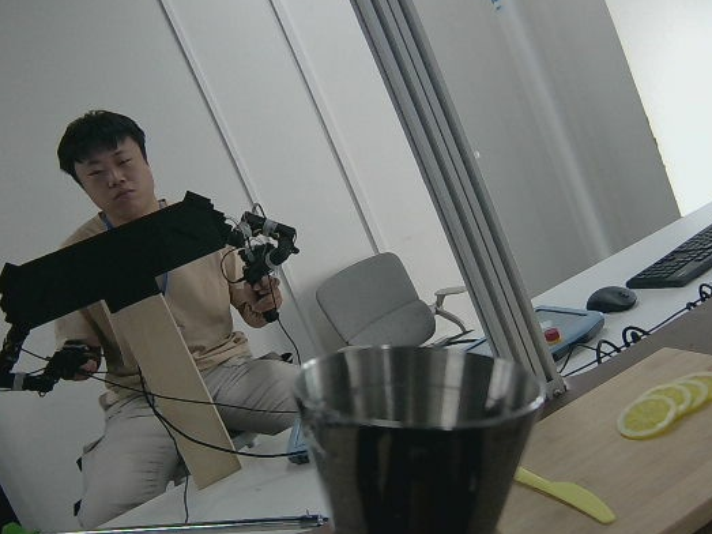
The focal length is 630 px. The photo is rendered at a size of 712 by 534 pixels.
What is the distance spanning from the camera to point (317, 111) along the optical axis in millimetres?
2734

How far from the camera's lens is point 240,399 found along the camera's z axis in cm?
159.9

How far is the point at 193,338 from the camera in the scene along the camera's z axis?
5.681ft

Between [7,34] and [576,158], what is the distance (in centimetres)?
230.9

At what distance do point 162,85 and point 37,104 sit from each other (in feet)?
1.52

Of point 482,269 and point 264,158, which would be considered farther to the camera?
point 264,158

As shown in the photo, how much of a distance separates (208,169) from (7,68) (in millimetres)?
803

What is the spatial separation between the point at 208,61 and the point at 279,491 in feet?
6.48

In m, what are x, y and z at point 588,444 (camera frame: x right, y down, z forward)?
(0.229, 0.175, 0.621)

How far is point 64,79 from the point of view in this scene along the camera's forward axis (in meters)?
2.41

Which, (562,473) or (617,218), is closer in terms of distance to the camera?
(562,473)

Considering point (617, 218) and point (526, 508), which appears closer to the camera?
point (526, 508)

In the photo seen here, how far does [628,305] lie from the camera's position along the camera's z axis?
1261mm

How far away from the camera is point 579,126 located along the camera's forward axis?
2.70 m

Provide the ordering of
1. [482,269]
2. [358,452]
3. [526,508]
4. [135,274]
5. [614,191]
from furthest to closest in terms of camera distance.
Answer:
[614,191] > [135,274] > [482,269] > [526,508] > [358,452]

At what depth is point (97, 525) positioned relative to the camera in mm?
1345

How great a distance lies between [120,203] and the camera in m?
1.80

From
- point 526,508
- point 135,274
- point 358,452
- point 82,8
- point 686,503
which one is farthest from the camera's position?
point 82,8

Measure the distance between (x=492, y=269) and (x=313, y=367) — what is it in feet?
1.77

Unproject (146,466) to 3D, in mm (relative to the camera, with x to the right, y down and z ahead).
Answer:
(-486, 463, 1470)

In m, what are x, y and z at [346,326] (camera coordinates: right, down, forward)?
(-0.038, 0.240, 2.560)

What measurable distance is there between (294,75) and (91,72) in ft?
2.63

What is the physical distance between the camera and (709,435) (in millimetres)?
555
